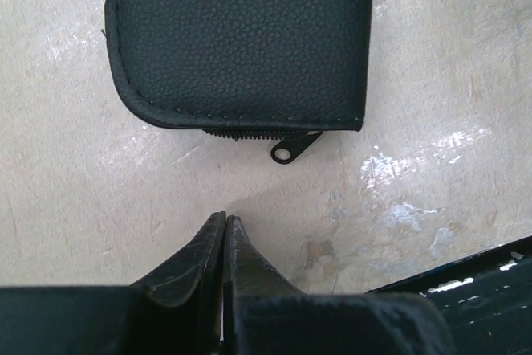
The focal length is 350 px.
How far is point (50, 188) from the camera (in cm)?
16.4
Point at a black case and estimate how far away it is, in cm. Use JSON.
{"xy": [237, 43], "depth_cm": 11.5}
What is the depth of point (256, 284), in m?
0.076
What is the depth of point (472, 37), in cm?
13.2
